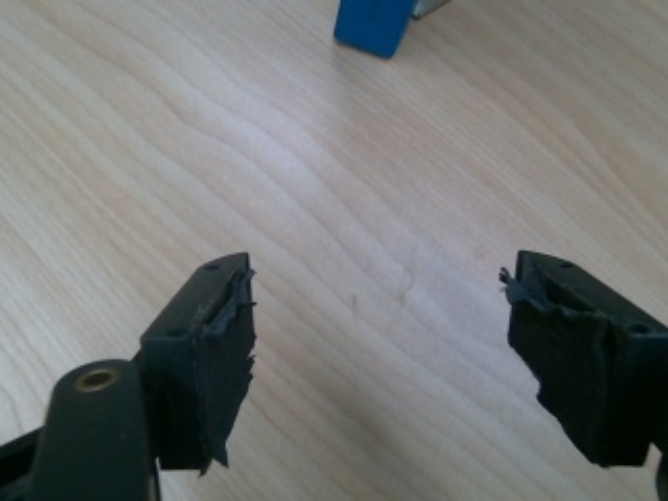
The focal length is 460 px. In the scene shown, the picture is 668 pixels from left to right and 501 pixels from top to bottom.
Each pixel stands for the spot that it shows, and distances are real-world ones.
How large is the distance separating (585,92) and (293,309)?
0.17 meters

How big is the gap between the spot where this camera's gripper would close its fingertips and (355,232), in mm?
57

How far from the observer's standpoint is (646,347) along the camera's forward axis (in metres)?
0.06

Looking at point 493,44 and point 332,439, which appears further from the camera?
point 493,44

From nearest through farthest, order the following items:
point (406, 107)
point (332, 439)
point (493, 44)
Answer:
point (332, 439) → point (406, 107) → point (493, 44)

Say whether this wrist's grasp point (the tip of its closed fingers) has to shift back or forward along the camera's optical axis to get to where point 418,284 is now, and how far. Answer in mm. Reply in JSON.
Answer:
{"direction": "forward", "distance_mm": 52}

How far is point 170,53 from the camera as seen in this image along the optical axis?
0.19 metres

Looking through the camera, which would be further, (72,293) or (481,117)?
(481,117)

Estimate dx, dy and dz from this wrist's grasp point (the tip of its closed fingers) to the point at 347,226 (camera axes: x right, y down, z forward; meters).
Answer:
(-0.006, -0.015, 0.056)

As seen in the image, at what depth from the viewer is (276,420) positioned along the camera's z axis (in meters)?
0.14

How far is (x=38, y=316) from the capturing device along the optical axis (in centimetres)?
14.3

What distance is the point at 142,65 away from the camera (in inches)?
7.15

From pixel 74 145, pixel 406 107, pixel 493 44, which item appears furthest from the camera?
pixel 493 44

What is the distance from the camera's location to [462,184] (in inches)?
7.16

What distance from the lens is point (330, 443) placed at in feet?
0.46

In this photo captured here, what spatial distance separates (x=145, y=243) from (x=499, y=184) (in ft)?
0.45

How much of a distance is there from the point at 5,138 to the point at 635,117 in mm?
264

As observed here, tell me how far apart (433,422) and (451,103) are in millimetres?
131

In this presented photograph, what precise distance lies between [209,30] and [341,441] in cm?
17.1

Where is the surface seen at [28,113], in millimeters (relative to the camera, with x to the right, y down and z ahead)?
(-112, -50, 167)

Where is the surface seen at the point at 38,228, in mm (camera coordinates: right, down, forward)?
(-99, -7, 153)

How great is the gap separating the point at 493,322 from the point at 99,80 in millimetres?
175

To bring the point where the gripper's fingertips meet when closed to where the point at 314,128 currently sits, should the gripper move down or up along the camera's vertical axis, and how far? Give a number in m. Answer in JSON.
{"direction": "up", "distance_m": 0.055}

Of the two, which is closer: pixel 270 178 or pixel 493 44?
pixel 270 178

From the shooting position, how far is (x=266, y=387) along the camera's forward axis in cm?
14.4

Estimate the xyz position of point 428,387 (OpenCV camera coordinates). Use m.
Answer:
(0.032, 0.046, 0.151)

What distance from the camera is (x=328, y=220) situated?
168mm
